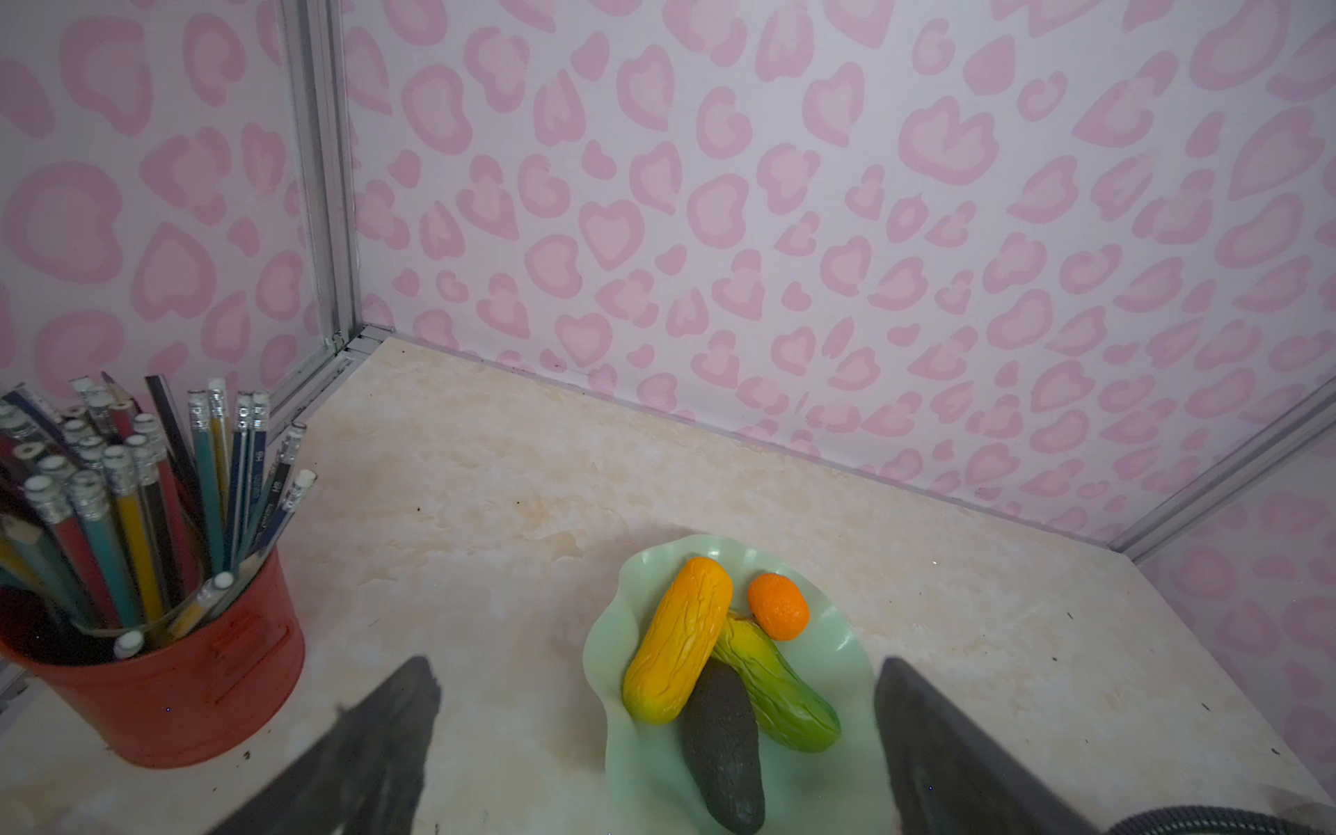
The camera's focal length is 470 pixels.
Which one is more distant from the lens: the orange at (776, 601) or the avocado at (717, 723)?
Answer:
orange
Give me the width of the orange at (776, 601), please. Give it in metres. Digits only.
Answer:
0.041
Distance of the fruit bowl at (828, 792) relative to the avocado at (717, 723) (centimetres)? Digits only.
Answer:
9.0
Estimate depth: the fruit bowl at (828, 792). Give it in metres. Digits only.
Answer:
0.316
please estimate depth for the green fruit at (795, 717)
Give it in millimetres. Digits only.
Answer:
335
